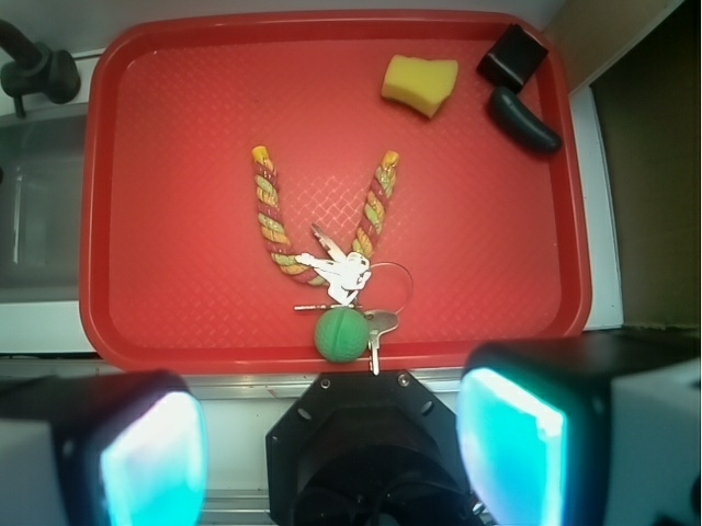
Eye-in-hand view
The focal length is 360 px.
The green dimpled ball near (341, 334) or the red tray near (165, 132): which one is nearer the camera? That would be the green dimpled ball.
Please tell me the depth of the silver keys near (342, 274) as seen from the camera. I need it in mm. Close to 275 mm.
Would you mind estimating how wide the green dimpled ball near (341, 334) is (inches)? About 1.5 in.
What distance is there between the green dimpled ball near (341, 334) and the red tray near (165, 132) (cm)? roughly 21.6 cm
